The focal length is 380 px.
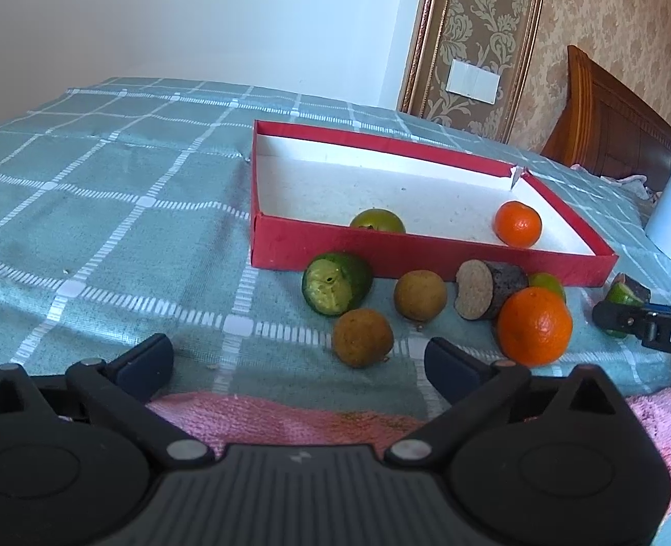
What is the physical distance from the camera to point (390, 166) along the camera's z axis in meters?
0.380

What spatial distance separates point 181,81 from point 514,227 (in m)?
0.609

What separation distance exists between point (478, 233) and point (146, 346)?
27.9 cm

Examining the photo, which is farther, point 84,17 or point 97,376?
point 84,17

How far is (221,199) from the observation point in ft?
0.882

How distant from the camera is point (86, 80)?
0.671m

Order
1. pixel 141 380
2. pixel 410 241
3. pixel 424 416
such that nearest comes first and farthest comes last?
pixel 141 380 → pixel 424 416 → pixel 410 241

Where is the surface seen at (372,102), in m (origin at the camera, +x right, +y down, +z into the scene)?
(0.105, -0.447, 0.938)

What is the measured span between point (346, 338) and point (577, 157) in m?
1.252

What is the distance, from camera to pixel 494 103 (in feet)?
3.108

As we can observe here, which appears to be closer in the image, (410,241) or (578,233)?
(410,241)

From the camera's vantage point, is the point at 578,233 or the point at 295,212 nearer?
the point at 295,212

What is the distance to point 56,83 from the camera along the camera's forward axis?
0.642 m

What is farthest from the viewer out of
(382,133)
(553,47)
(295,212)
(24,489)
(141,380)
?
(553,47)

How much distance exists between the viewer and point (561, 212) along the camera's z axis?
355 mm

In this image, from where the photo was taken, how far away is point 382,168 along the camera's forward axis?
378 millimetres

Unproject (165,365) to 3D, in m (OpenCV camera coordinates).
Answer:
(-0.062, 0.035, 0.129)

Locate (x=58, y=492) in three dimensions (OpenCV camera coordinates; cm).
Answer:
(-4.1, 3.5, 4.0)

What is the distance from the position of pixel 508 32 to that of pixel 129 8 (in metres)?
0.975

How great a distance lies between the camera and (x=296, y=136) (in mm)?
349

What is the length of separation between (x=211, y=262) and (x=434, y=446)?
0.172m

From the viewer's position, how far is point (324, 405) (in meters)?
0.151

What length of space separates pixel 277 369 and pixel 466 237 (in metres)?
0.209
